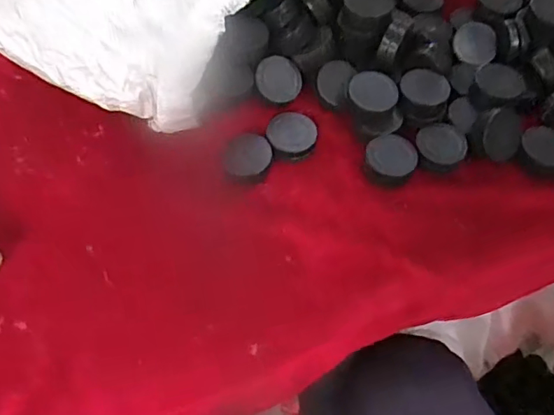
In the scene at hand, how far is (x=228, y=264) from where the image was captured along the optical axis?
29.8 centimetres

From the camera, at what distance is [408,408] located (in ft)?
1.052

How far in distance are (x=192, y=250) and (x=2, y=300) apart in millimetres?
103

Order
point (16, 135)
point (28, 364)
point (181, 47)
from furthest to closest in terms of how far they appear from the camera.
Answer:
point (16, 135) > point (181, 47) > point (28, 364)

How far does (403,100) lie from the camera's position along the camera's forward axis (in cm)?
34.9

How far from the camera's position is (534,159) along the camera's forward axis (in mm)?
338

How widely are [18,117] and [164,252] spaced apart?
0.144 m

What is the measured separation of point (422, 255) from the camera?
12.40 inches

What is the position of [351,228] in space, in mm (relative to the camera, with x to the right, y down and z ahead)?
(45, 13, 317)

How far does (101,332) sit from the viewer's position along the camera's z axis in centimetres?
27.6

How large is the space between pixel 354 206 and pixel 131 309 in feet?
0.473

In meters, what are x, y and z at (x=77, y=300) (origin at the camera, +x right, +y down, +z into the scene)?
(-0.107, 0.050, 0.283)

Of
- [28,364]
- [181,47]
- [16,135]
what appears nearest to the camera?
[28,364]

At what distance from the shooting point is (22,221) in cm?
30.4

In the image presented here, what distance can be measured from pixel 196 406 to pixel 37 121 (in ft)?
0.694

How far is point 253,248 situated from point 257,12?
0.161 metres

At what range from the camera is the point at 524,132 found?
13.50 inches

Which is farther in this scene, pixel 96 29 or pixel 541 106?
pixel 541 106

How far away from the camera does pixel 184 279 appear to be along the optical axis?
29.3cm

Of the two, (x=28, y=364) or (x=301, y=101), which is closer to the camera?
(x=28, y=364)

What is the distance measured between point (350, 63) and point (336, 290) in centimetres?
15.7

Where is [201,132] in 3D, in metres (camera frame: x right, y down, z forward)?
(-0.049, -0.048, 0.336)

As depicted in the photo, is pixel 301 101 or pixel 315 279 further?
pixel 301 101
